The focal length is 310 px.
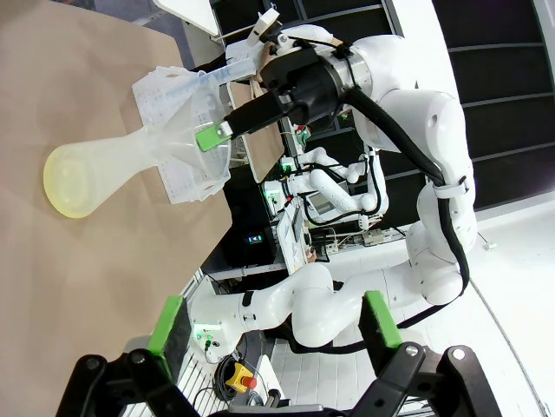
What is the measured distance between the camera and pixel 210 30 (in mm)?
1160

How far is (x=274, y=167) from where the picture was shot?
2414 mm

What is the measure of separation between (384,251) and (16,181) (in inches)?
176.21

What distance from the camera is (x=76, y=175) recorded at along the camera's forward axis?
0.326 meters

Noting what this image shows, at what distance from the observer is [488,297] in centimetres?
285.6

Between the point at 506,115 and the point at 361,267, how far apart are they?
3.241 m

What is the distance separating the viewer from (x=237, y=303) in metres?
0.808

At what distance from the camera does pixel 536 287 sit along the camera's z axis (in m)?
2.619

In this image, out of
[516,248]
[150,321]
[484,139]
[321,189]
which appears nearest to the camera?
[150,321]

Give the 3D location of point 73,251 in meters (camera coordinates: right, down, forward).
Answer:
(-0.273, 0.050, 0.358)

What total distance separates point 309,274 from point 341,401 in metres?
2.201

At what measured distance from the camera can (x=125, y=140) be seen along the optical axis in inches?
12.36

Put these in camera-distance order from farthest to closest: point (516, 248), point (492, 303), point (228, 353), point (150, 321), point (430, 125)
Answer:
point (516, 248) > point (492, 303) > point (228, 353) > point (150, 321) > point (430, 125)

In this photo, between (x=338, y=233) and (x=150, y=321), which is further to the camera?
(x=338, y=233)

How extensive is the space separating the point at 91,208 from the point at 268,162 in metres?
1.746

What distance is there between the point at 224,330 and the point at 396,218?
4.321 m

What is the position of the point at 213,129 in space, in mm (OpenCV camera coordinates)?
(-69, -92, 329)

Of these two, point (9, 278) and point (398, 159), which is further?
point (398, 159)

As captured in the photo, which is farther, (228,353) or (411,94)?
(228,353)

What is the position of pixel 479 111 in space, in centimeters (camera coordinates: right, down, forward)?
(296.5, -150.0, 376.0)

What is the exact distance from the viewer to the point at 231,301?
822 millimetres

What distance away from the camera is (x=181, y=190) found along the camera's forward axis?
613 mm

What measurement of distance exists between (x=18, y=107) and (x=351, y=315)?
768 millimetres
